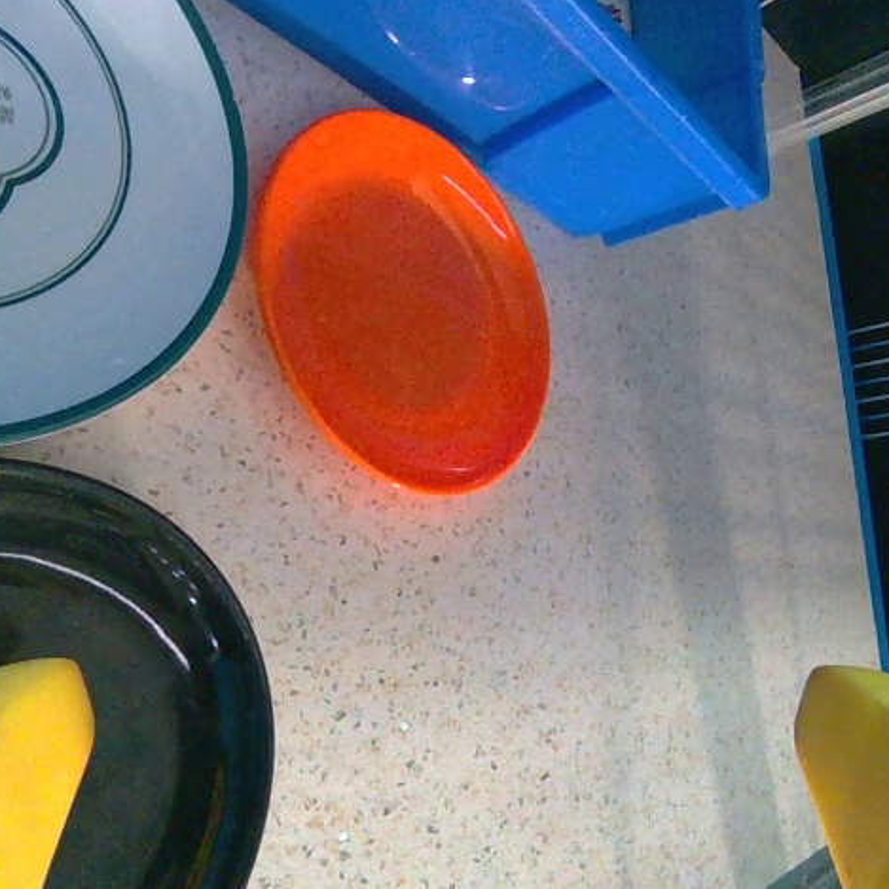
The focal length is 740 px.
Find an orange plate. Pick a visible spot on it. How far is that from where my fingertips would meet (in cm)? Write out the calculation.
Where the fingertips would meet: pixel (440, 704), depth ≈ 9.3 cm
Orange plate: pixel (399, 283), depth ≈ 29.5 cm
Ahead = object depth - fingertip depth = 29.5 - 9.3 = 20.2 cm
Right of the fingertips ≈ -1.4 cm
Down from the fingertips ≈ -9.4 cm
Total distance = √(ahead² + right² + down²) = √(20.2² + (-1.4)² + (-9.4)²) = 22.3 cm
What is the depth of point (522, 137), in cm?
31.1
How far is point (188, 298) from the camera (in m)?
0.215
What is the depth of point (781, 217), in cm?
64.8
